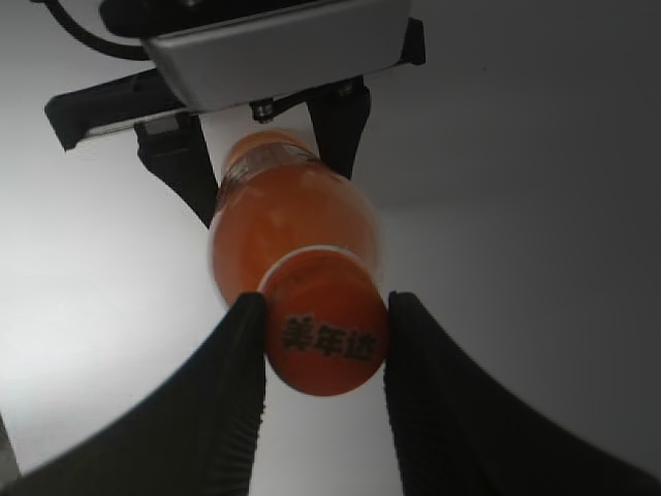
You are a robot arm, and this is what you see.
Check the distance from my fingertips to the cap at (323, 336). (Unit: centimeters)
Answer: 1.5
